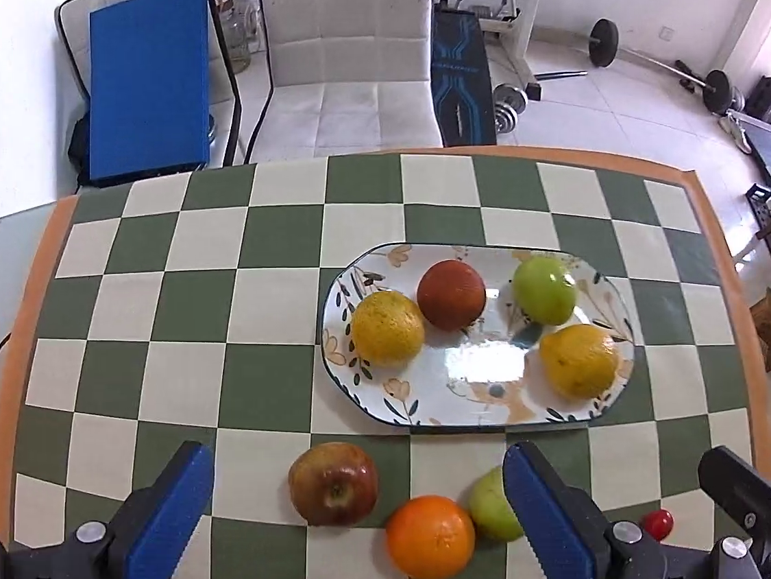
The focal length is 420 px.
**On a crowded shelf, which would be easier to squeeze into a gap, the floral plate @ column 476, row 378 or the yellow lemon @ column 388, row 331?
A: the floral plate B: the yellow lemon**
B: the yellow lemon

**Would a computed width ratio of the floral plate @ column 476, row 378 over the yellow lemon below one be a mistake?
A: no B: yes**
B: yes

